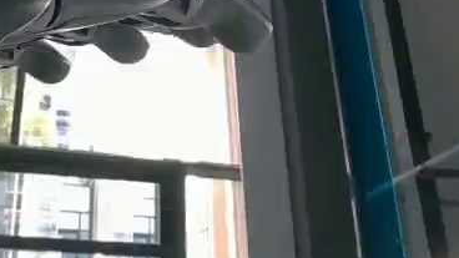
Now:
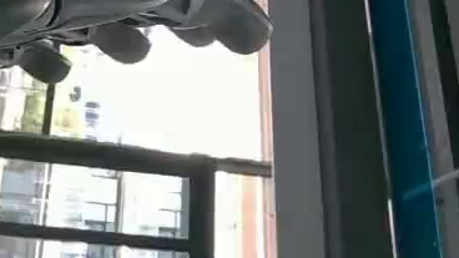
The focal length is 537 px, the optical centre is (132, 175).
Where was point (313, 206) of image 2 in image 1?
[282, 207]
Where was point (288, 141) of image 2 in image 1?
[256, 144]
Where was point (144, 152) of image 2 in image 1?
[116, 159]
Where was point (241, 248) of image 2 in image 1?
[213, 251]
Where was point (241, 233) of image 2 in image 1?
[213, 236]
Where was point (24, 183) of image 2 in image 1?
out of view
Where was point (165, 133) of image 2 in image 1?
[134, 140]
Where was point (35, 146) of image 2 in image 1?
[5, 156]
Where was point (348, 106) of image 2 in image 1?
[313, 108]
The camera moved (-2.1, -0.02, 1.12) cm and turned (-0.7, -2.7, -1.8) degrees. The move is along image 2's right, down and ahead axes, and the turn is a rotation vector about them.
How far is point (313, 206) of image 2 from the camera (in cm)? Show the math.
Match in image 1: (282, 207)
Lens distortion: small
Corrected for the turn = (282, 207) rotated by (0.7, 2.7, 1.8) degrees = (309, 206)
Parallax in x = 309 - 313 = -4 px, too small to triangulate
Estimated depth: about 277.3 cm
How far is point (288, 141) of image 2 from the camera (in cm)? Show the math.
Match in image 1: (256, 144)
Lens distortion: small
Corrected for the turn = (256, 144) rotated by (0.7, 2.7, 1.8) degrees = (284, 141)
Parallax in x = 284 - 288 = -4 px, too small to triangulate
Estimated depth: about 285.2 cm
